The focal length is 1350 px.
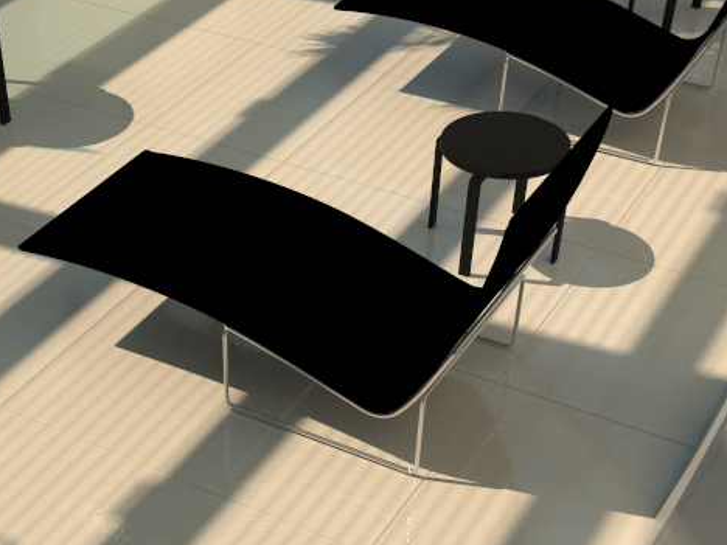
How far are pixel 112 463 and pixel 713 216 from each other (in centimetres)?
318

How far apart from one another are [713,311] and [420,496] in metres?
1.77

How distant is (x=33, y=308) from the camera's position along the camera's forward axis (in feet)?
19.2

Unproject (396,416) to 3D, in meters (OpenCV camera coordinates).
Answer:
(0.13, 0.56, 5.32)

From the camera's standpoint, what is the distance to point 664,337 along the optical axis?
5.84 metres

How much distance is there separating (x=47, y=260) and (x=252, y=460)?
5.55ft

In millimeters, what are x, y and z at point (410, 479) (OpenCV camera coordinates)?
(179, 762, 5021)

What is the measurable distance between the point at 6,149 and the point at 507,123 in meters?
2.56

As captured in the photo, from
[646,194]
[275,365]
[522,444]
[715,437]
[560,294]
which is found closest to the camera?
[715,437]

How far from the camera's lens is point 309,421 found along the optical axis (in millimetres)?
5277

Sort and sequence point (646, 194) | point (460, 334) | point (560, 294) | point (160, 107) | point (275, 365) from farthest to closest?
point (160, 107) → point (646, 194) → point (560, 294) → point (275, 365) → point (460, 334)

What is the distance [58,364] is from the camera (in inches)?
217

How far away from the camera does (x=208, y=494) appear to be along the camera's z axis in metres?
4.90

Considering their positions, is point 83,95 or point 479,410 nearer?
point 479,410

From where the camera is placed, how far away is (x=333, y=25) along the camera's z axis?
836 cm

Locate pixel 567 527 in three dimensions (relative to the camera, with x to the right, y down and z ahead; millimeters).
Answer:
(727, 904, 4843)

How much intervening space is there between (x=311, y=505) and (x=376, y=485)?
0.87ft

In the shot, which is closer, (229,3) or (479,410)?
(479,410)

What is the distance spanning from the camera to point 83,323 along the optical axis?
577 cm

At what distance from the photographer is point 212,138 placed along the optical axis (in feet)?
23.5

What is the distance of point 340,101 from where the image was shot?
24.8 feet

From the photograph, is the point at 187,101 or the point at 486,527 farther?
the point at 187,101

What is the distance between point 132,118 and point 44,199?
904 millimetres
